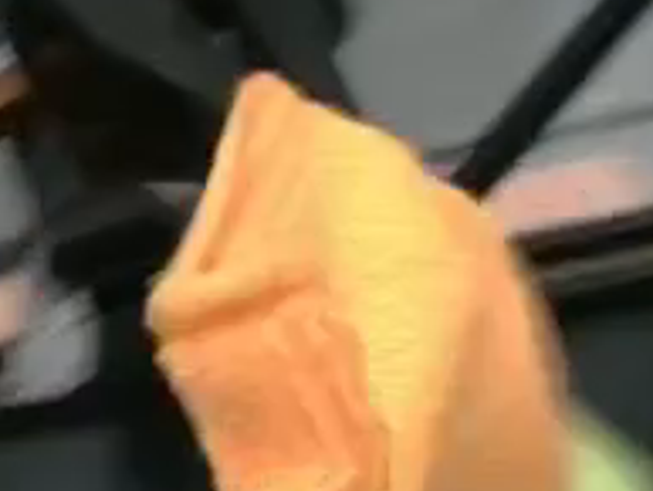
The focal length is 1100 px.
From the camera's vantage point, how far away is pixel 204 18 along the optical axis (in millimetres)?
232

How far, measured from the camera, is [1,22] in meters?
0.222

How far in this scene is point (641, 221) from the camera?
29.13 inches

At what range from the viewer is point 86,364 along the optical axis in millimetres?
691

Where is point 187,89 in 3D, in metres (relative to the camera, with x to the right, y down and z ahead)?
(-0.027, -0.029, 0.212)

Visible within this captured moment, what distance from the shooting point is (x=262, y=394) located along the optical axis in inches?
4.28

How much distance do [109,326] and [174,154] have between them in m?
0.471

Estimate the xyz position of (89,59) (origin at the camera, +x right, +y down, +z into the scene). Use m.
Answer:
(-0.048, -0.037, 0.220)

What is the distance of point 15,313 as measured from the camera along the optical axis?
766 mm

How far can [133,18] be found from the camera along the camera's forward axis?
22.0cm

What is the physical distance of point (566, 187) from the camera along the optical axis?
81.4cm

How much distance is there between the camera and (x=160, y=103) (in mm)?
218

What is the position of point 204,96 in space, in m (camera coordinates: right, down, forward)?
(-0.024, -0.028, 0.212)
